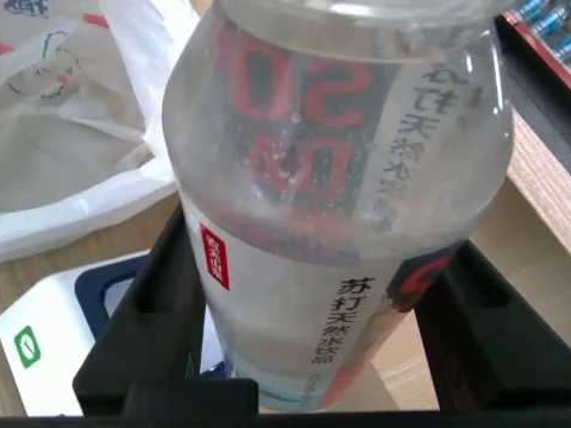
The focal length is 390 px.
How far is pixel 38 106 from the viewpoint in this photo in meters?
0.30

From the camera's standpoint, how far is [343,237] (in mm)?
62

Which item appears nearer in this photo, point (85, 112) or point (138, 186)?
point (138, 186)

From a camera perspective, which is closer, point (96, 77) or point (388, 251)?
point (388, 251)

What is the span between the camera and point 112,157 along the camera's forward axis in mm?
351

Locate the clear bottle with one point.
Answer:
(346, 189)

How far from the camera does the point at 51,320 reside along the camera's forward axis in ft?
0.60

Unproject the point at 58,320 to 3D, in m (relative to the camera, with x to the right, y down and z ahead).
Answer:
(-0.111, 0.052, 0.184)

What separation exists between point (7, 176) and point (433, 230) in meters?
0.30

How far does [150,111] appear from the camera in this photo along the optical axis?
0.34 meters

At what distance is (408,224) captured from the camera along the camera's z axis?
0.06 m

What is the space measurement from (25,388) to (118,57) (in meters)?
0.28

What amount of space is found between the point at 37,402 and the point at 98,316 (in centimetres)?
4.8

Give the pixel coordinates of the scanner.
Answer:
[67,333]

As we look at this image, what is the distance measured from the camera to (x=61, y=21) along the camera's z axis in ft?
1.01

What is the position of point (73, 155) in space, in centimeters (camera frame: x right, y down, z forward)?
(-18.0, -5.0, 31.9)

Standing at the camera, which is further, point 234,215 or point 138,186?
point 138,186

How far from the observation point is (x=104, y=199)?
7.83 inches
